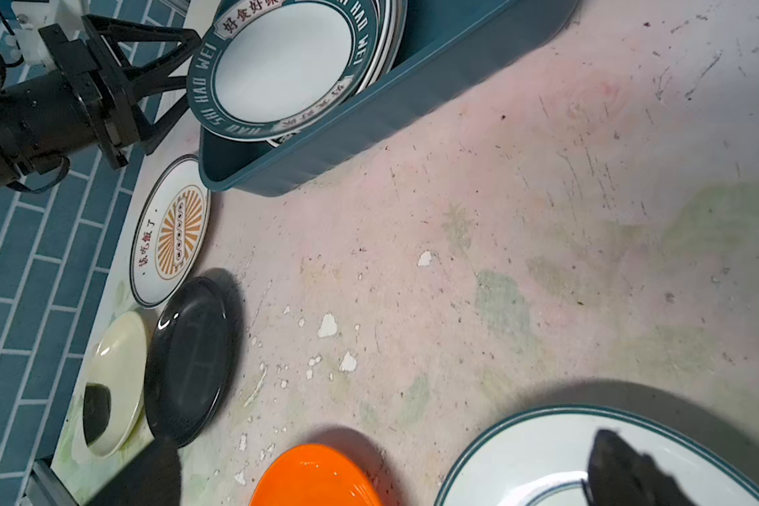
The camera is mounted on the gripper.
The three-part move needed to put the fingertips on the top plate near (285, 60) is 7.8 cm to the left, 0.8 cm up and 36.9 cm forward.
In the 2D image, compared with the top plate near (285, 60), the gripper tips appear lower.
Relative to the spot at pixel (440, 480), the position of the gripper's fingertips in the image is higher.
